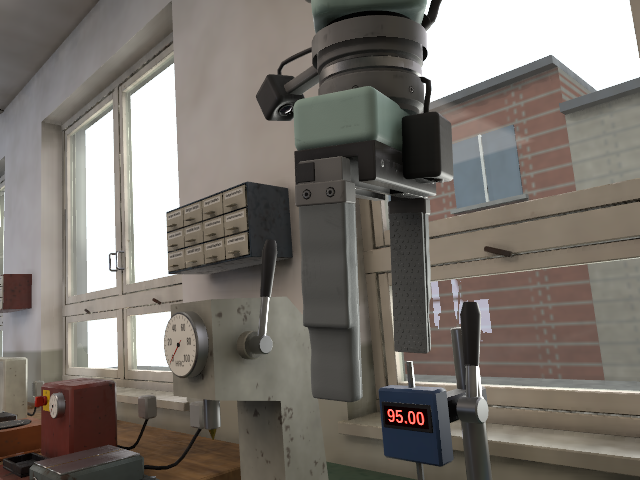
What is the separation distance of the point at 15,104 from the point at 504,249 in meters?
3.85

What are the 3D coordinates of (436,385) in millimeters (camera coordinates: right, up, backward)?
(308, -385, -1361)

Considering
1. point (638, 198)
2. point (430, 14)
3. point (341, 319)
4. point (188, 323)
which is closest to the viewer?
point (341, 319)

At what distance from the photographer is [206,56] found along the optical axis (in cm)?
199.3

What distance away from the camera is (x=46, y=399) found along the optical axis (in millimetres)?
1610

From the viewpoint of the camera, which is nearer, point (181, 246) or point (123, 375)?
point (181, 246)

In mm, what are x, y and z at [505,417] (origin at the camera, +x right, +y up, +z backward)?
(439, -420, -1218)

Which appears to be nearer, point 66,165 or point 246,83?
point 246,83

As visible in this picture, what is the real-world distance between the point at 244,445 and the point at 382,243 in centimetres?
73.2

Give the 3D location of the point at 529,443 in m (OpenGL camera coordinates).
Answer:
(0.425, -0.413, -1.045)

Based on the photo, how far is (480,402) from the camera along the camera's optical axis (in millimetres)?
612

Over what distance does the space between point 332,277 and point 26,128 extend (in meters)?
3.99

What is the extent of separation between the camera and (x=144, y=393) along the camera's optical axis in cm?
230.8

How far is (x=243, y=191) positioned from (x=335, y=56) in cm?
123.7

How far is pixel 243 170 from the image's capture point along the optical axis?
1.79 metres

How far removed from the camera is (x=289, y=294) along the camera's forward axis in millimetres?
1591

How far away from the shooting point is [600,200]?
110.4cm

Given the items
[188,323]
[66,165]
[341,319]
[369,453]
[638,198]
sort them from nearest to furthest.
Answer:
[341,319]
[188,323]
[638,198]
[369,453]
[66,165]

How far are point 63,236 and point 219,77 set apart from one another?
78.25 inches

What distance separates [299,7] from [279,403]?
124.6 cm

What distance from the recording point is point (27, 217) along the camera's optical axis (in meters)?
3.47

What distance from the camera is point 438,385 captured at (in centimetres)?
135.7

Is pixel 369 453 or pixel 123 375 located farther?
pixel 123 375
